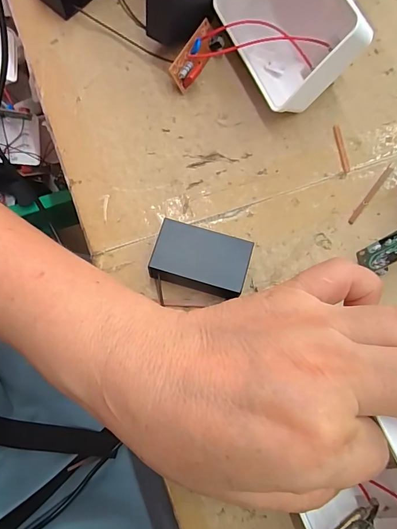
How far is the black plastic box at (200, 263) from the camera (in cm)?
19.3
